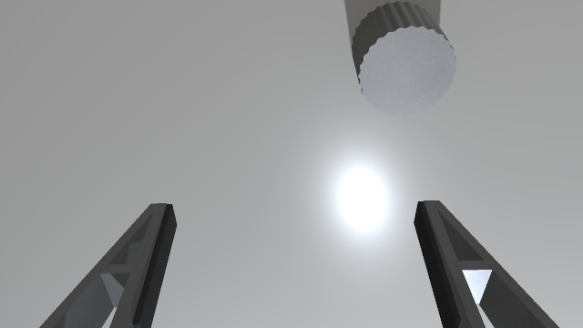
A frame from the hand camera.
I'd like the distance from the camera to the cap at pixel <403, 58>. -> 0.182 metres.
How far does the spot at pixel <274, 248> lie from the point of view of this shot? -> 0.283 metres.
Is the spot at pixel <361, 219> more than 0.2 metres from where the picture was taken? (yes/no) -> Yes.
